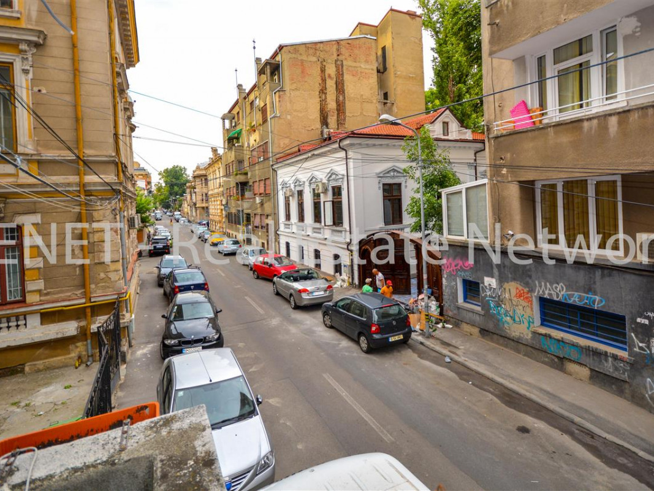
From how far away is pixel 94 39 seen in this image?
10.8 metres

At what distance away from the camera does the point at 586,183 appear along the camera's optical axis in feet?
31.9

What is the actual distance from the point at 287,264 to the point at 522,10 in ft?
56.5

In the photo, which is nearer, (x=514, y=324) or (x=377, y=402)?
(x=377, y=402)

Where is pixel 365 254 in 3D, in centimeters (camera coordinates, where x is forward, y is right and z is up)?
(1999, 196, -45)

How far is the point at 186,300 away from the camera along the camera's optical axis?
1319cm

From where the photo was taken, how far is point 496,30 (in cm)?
1033

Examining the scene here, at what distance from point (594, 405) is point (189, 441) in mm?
9058

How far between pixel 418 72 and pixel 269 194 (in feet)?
51.9

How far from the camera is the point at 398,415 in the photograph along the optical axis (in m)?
8.46

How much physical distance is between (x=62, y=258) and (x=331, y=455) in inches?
352

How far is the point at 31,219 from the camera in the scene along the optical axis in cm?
1036

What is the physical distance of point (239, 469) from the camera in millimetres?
5762

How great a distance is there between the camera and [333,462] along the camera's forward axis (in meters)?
4.37

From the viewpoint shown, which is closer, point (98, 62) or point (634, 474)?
point (634, 474)

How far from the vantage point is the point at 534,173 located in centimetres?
984

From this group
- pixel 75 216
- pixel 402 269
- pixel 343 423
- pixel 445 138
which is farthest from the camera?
pixel 445 138

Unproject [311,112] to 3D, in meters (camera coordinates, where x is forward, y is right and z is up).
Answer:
(29.36, -1.17, 9.96)

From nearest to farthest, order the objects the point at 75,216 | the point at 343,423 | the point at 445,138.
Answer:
the point at 343,423, the point at 75,216, the point at 445,138

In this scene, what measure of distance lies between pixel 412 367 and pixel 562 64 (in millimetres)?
8586

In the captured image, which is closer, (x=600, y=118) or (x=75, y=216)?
(x=600, y=118)

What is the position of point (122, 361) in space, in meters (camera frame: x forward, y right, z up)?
(11.57, -6.10, -3.45)

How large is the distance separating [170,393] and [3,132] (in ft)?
27.9
